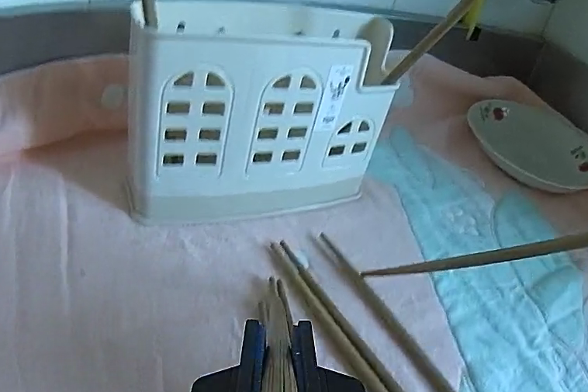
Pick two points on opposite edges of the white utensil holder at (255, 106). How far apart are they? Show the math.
True size ≈ 15.6 cm
Edge pixels: (262, 3), (262, 215)
Apparent size = 215 − 3 = 212 px
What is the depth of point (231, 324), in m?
0.280
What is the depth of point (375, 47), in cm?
35.8
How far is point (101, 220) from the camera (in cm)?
32.3
